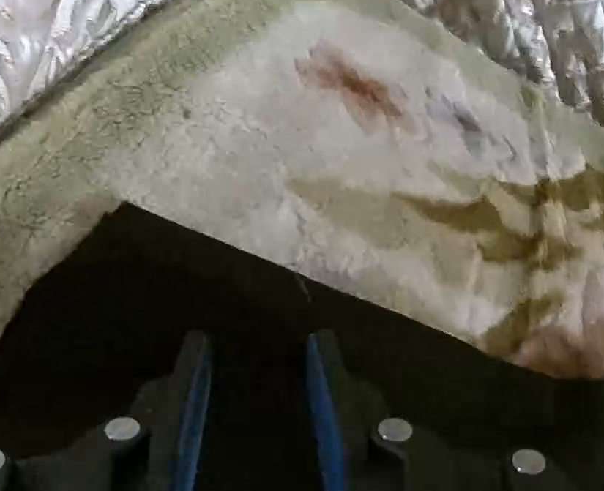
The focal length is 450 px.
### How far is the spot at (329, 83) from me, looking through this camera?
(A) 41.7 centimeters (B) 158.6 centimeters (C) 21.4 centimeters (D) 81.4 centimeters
C

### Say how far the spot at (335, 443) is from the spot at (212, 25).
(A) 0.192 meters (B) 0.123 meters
A

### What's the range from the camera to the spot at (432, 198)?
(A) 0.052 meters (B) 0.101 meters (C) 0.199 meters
C

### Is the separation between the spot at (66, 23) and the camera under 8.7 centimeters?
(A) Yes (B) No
B

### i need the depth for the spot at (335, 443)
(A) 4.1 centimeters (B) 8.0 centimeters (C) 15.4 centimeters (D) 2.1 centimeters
B

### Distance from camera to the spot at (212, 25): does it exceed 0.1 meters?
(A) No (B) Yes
B

